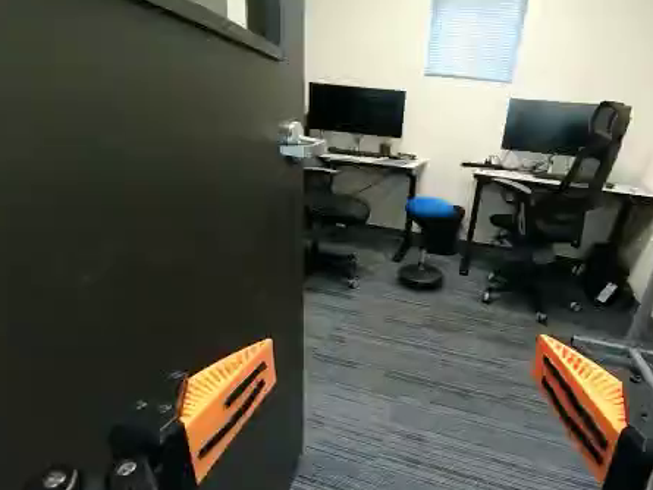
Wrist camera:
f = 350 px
quick q: the blue stool seen at (430, 209) under 3 meters from the cam?
Yes.
At what distance from the camera does the point at (79, 292) appear in meters?
0.25 meters.
Give me the direct distance from the office chair seen at (559, 209) to the dark door seen at (104, 223). Measure in meters.
2.12 meters.
From this vantage point, how far off is the dark door seen at (104, 223) in meters?
0.27 meters.
In terms of distance to the camera, which is greater: the office chair seen at (559, 209) or the point at (63, 238)?
The office chair seen at (559, 209).
How far do you reckon the blue stool seen at (430, 209) is from the point at (405, 85) in meters?
1.38 meters.
Could you estimate how far the point at (383, 310) is from the camera in meters?
2.05 meters.
Is the point at (470, 140) less than 5 meters from the camera?
Yes.
